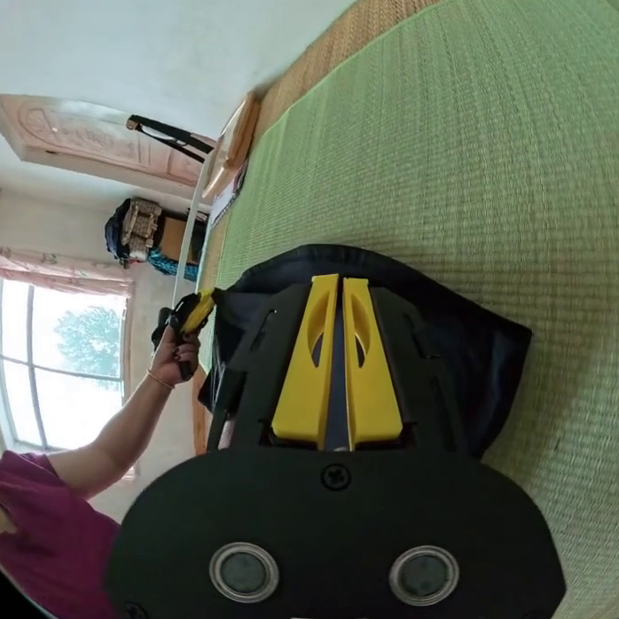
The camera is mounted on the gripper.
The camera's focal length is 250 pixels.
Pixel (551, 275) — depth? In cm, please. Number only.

13.7

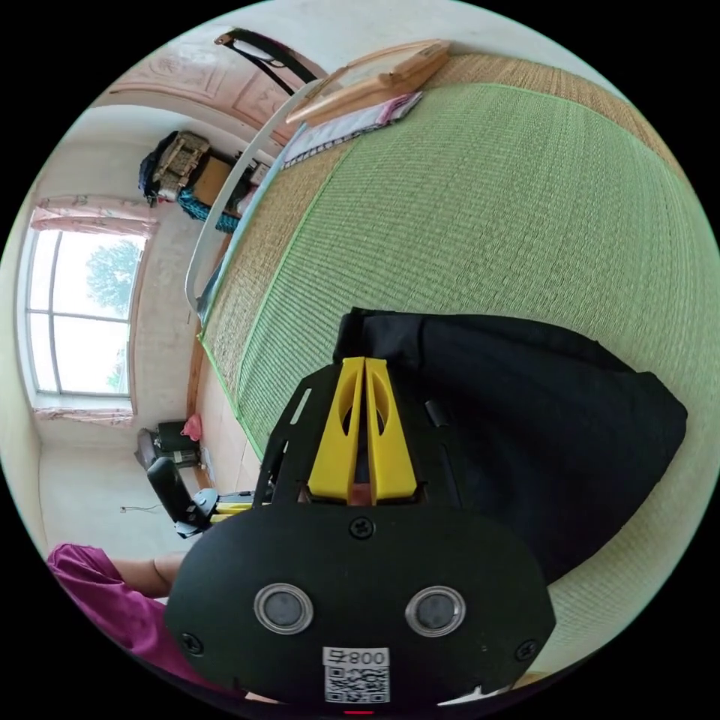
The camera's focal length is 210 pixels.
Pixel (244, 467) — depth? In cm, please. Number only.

205.0

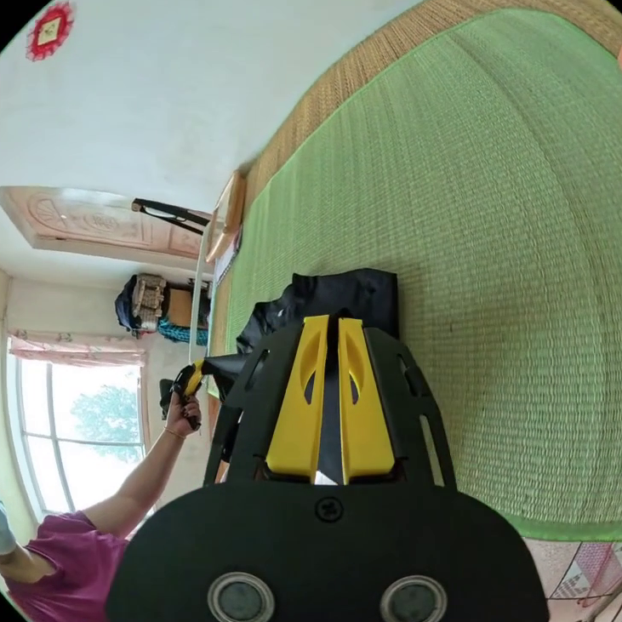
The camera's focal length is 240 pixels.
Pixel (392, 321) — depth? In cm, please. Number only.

32.5

